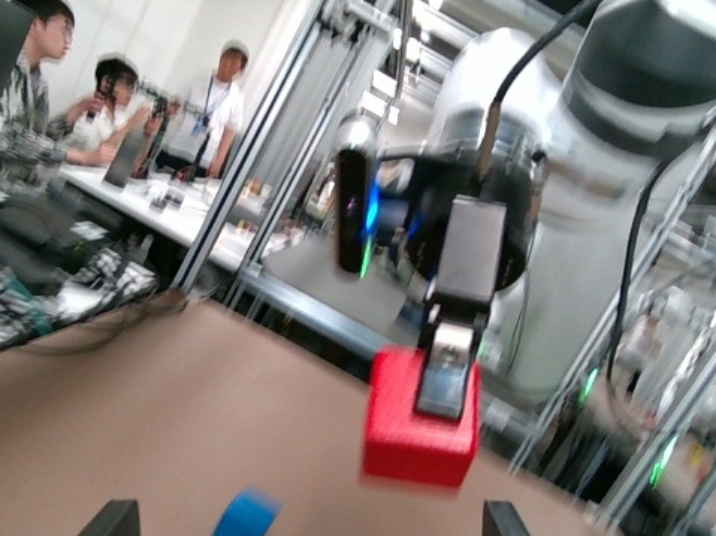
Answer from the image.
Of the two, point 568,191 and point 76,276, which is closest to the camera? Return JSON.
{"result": "point 568,191"}
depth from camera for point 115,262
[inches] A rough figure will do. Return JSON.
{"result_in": 49}
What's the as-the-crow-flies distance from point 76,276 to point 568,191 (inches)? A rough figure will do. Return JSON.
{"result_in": 38}
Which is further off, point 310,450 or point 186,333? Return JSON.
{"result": "point 186,333"}
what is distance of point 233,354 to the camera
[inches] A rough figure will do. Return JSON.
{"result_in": 47}
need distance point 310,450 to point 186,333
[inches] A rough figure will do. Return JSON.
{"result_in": 15}
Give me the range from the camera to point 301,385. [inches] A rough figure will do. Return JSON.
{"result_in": 49}
